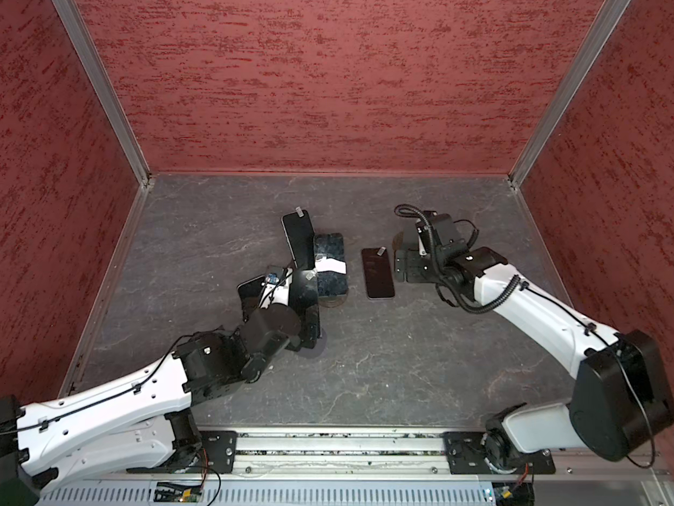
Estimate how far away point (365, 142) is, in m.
1.165
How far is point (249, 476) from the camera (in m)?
0.735
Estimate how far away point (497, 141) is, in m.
1.172
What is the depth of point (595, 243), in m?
0.940
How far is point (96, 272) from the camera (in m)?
1.028
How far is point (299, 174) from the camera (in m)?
1.246
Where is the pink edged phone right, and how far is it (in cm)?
(378, 265), 102.2 cm
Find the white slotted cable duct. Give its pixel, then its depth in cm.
(477, 492), 72.1 cm
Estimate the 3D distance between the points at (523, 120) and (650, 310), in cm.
56.8
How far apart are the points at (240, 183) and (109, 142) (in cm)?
37.5
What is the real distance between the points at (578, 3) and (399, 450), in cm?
102.3
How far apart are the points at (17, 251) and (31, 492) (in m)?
0.465
